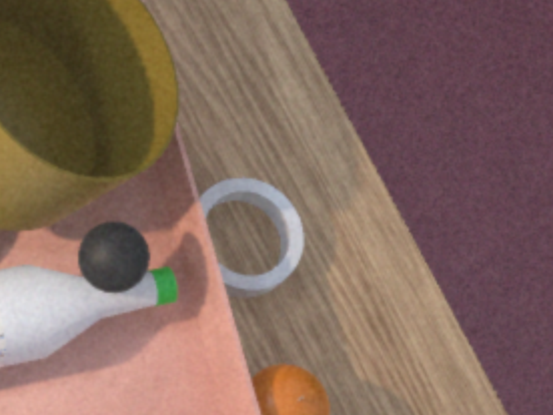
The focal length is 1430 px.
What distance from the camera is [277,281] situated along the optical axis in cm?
121.6

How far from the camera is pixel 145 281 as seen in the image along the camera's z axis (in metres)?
1.145

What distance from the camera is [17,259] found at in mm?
1171

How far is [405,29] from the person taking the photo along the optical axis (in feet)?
7.048
